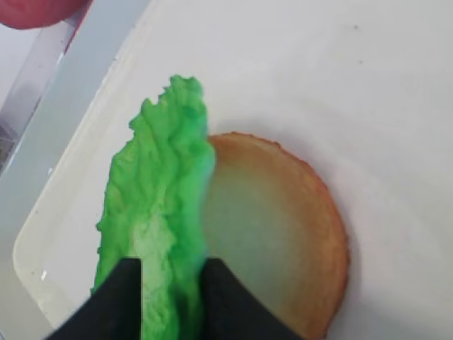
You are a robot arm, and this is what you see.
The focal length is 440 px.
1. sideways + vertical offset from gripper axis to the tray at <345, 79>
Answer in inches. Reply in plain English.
Move the gripper 2.6 in right and 1.9 in up.
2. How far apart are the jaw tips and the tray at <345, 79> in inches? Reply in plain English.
My estimate: 4.2 in.
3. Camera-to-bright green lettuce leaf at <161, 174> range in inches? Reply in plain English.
Around 4.9 in.
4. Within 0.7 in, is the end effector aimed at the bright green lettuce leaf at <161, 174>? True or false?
false
